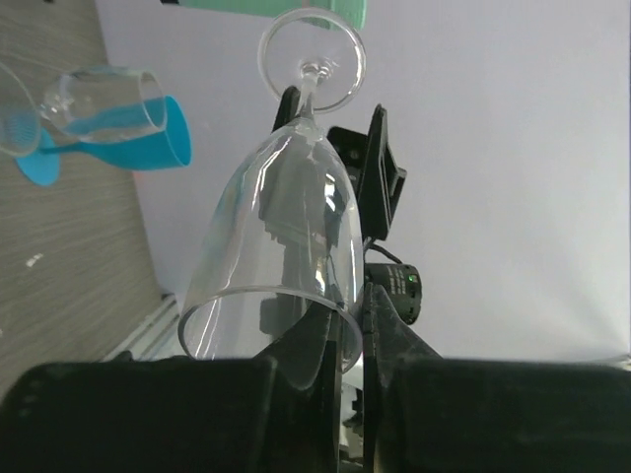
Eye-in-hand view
the spot at pixel (20, 372) camera distance = 45.3 centimeters
depth to the spot at pixel (42, 190) = 52.8 centimeters
the spot at pixel (439, 308) depth value = 83.2 centimeters
